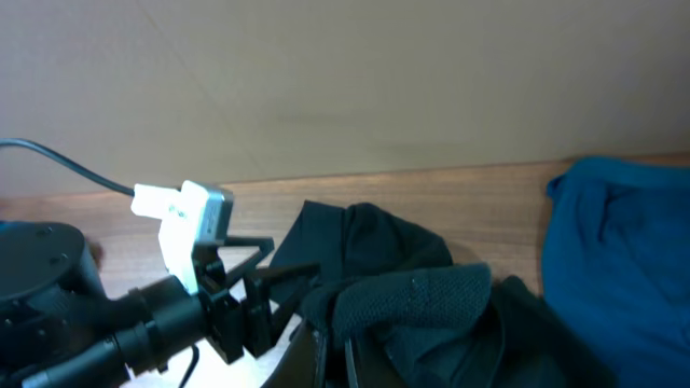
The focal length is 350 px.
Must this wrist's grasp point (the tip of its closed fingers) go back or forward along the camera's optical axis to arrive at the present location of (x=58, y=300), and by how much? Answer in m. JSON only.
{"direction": "forward", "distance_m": 0.082}

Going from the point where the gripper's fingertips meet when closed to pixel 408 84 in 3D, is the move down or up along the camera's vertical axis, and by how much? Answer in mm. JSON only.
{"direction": "up", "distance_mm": 159}

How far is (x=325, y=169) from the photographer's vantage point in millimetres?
575

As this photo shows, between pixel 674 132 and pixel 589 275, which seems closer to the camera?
pixel 589 275

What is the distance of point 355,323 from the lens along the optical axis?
78 millimetres

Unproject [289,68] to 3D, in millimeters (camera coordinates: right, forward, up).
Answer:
(-59, 393, 141)

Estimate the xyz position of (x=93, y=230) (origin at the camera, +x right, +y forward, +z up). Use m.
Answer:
(-0.483, 0.674, -0.072)

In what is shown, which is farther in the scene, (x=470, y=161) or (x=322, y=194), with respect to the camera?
(x=322, y=194)

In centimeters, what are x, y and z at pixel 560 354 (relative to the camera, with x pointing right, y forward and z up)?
(22.9, 36.3, -16.9)

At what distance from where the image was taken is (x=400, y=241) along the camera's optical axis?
0.476 metres

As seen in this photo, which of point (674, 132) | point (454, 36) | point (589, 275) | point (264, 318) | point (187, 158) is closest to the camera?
point (264, 318)

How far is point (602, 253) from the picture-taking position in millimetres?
401

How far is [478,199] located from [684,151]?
26.5 cm

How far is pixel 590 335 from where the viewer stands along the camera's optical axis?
1.203 ft

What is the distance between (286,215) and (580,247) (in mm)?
408

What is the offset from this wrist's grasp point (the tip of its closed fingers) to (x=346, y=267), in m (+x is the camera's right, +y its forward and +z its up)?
(0.007, 0.391, -0.069)

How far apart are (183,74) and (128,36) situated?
0.214ft

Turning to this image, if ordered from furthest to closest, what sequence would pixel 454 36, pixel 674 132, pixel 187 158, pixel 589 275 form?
pixel 187 158 > pixel 674 132 > pixel 589 275 > pixel 454 36

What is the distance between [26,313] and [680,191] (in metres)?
0.621

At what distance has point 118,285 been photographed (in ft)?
1.928

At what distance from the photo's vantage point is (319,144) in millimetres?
516

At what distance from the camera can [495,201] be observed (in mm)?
490

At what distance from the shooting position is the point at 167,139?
539mm

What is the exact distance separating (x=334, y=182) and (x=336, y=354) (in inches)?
19.92

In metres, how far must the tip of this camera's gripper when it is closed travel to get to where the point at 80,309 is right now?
0.174

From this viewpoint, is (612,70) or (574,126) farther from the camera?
(574,126)

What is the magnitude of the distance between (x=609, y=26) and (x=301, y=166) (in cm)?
41.7
